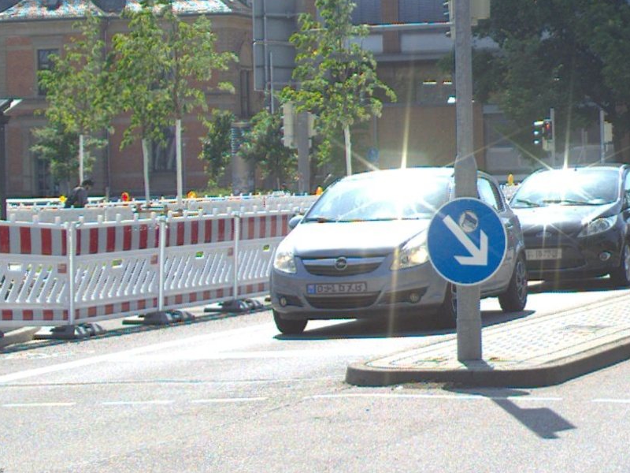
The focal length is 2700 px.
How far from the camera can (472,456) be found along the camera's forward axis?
14.0 metres

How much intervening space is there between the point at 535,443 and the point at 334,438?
1.15 metres

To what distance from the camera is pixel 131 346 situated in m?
23.8

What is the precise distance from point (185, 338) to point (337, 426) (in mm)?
9209

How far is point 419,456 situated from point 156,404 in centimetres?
390

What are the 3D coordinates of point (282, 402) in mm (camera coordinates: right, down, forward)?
(-208, 1042, 17117)

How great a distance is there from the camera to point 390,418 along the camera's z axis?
1586 cm

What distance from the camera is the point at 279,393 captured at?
1784 centimetres

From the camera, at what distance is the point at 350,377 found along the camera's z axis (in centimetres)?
1923

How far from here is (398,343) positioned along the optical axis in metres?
22.4

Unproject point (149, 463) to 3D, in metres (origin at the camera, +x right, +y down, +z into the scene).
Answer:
(-0.83, 1.14, 13.74)

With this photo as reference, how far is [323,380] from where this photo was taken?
1917cm

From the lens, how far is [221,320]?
1082 inches

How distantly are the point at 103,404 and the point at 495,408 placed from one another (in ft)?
9.29

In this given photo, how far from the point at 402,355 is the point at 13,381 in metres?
3.02

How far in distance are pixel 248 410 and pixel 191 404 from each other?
0.96m

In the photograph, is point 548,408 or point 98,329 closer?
point 548,408

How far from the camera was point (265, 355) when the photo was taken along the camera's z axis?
71.8 ft

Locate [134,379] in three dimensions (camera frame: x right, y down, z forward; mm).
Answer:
(-1332, 1049, 20035)
